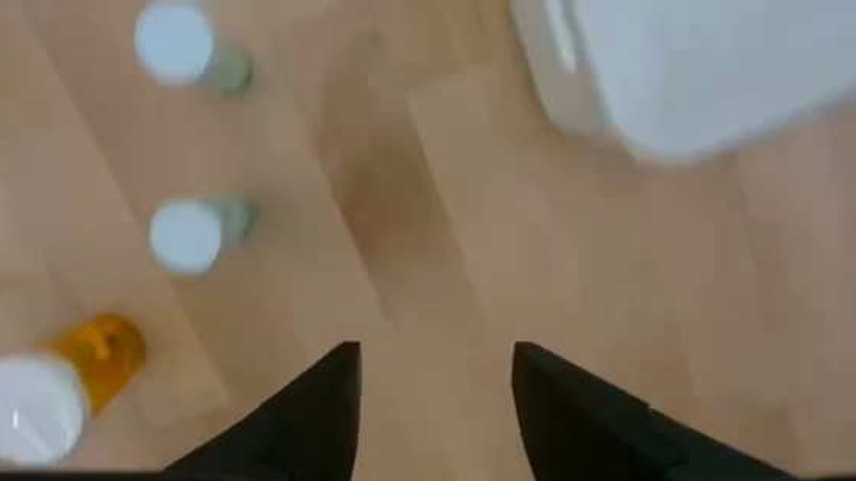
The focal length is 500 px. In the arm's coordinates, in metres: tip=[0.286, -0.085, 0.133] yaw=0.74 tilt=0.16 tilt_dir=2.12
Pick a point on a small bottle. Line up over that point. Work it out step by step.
Small bottle: pixel (37, 393)
Spot straight below the gripper: (403, 262)
Gap right in the picture: about -0.135 m
Gap up in the picture: about -0.037 m
Picture right, in the arm's axes = (cos(yaw), sin(yaw)) = (cos(0.74), sin(0.74)) = (0.738, 0.674)
Picture up, in the arm's axes = (-sin(yaw), cos(yaw)) = (-0.674, 0.738)
Move = gap right * picture right + gap up * picture up = -0.135 * (0.738, 0.674) + (-0.037) * (-0.674, 0.738) = (-0.075, -0.118) m
Target = tip + move = (0.286, -0.085) + (-0.075, -0.118) = (0.211, -0.203) m
Length of the move = sqrt((-0.075)^2 + (-0.118)^2) = 0.140 m
Lined up before the move (within 0.02 m)? 0.140 >= 0.02, so no
